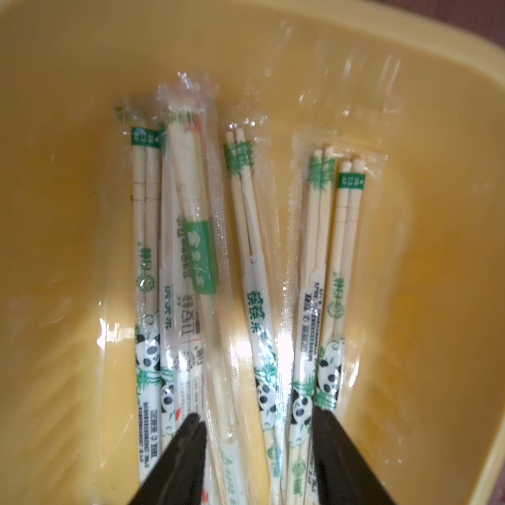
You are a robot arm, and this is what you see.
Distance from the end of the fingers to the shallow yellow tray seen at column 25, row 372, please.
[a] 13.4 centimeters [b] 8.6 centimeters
b
